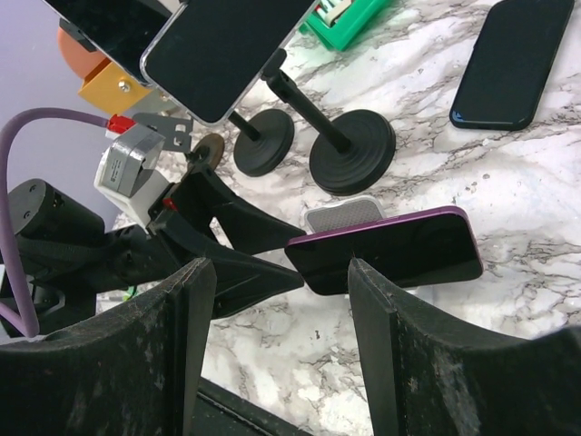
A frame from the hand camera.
Turn this photo upside down. Is the purple-edged phone at pixel (420,249) then to the left or right of the gripper? Left.
After swapping the dark phone at pixel (120,27) with the purple-edged phone at pixel (420,249), is the dark phone at pixel (120,27) on the left or right side of the purple-edged phone at pixel (420,249), as seen by the camera? Right.
